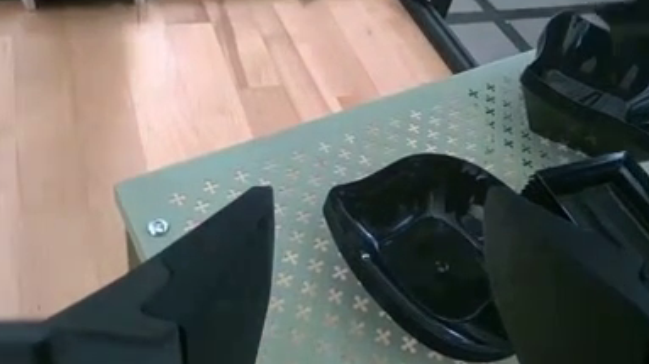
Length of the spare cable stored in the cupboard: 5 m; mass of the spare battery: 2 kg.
### L/R offset to the wavy-rimmed black plate located at x=434, y=248 from the tips? No need to be exact.
right: 0.04 metres

### In the end effector frame, what up/down move lines me up with the wavy-rimmed black plate located at x=434, y=248? No need to be exact.
down: 0.08 metres

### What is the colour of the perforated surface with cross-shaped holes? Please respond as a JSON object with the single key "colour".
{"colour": "green"}

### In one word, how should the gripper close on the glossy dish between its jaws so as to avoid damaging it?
Gently

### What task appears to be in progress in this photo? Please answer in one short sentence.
The gripper appears to be positioned to pick up a dish.

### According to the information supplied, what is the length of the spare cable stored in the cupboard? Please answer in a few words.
It is 5 m.

